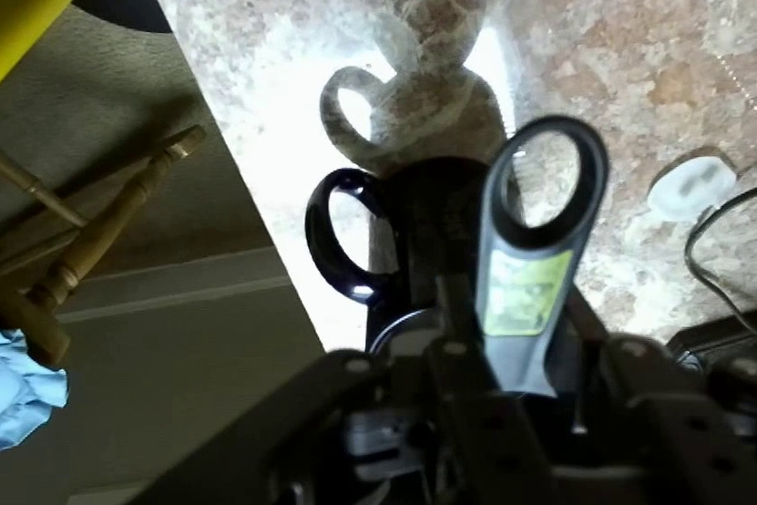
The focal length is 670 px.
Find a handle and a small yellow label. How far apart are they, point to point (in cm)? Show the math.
Handle: pixel (365, 285), depth ≈ 27.2 cm
Small yellow label: pixel (524, 278), depth ≈ 14.2 cm
Offset across the image ≈ 3.8 cm
Depth offset = 27.2 − 14.2 = 13.0 cm
Straight-line distance = √(offset across the image² + depth offset²) = √(3.8² + 13.0²) = 13.5 cm
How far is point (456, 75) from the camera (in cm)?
29.7
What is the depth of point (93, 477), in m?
0.884
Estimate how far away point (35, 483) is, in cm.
89.7
